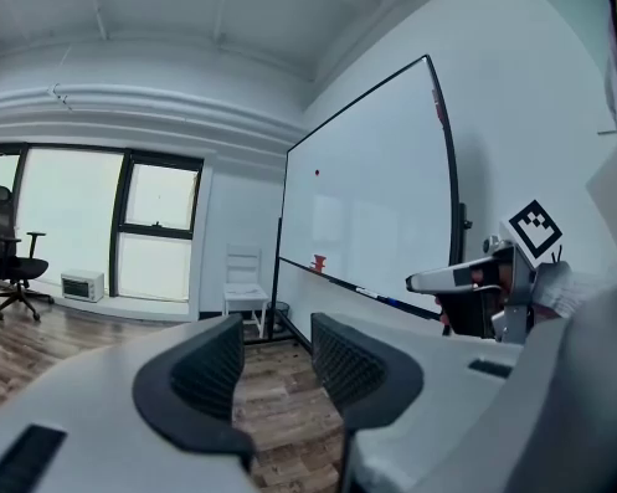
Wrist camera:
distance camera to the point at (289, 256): 1.35 m
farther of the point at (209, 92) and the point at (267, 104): The point at (267, 104)
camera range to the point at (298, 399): 1.07 m
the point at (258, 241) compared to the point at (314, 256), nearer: The point at (314, 256)
